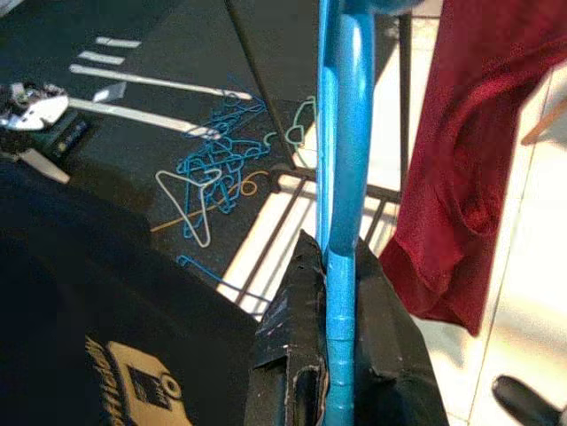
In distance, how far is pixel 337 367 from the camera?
0.225ft

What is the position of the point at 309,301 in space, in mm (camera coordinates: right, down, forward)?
(5, 18, 73)

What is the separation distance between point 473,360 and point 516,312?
148 millimetres

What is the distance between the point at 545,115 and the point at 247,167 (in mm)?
898

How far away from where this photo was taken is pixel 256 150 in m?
1.192

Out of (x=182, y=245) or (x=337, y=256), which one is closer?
(x=337, y=256)

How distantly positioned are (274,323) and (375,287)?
23 millimetres

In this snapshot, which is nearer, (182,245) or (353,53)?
(353,53)

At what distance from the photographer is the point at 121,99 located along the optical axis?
154.4 cm

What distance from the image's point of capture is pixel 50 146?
4.443ft

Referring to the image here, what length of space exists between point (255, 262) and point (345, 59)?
0.943 m

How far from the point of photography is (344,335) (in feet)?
0.229

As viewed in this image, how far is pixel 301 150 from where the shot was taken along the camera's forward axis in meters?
1.165

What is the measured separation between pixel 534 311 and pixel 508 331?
75mm

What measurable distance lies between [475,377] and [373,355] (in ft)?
2.773

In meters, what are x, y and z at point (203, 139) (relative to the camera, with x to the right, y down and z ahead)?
(-0.293, -0.256, 1.281)

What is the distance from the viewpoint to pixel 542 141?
38.88 inches

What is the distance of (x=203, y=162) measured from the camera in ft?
3.996

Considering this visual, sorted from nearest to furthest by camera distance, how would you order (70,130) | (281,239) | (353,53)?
(353,53)
(281,239)
(70,130)

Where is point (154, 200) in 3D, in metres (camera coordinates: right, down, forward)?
(-0.431, -0.038, 1.182)

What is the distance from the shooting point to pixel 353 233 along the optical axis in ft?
0.238

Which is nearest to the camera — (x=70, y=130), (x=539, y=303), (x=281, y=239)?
(x=539, y=303)

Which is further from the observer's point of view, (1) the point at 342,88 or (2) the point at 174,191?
(2) the point at 174,191
